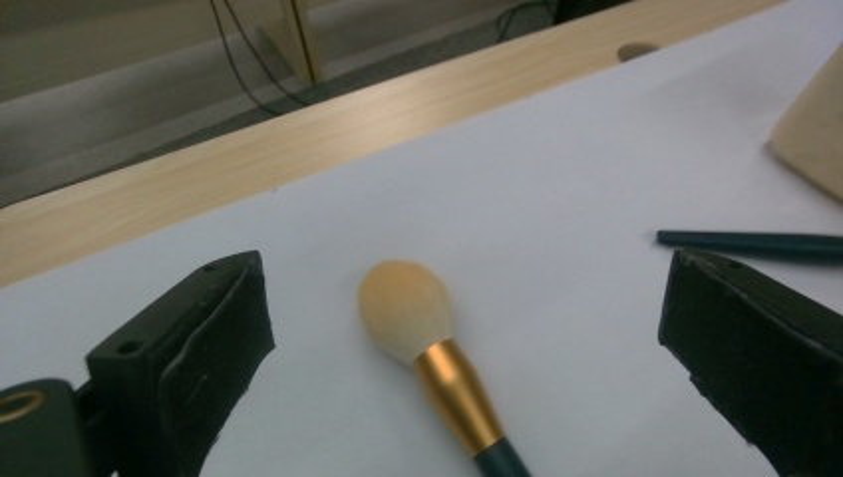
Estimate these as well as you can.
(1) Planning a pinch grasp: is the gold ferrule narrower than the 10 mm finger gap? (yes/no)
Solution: No.
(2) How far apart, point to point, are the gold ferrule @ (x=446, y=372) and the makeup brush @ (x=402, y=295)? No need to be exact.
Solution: 39 mm.
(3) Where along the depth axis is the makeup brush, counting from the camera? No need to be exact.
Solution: 194 mm.
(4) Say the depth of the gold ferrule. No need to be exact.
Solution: 182 mm.
